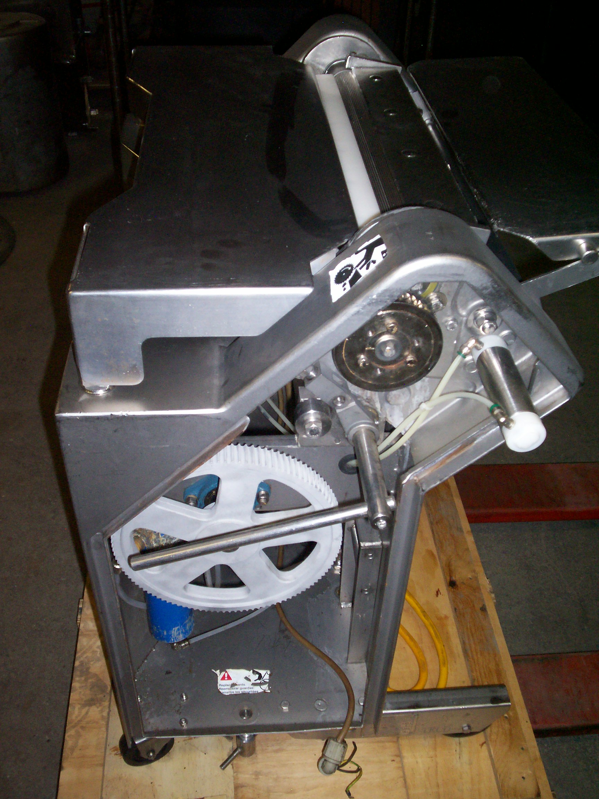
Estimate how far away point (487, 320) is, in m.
0.830
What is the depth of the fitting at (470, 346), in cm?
84.7
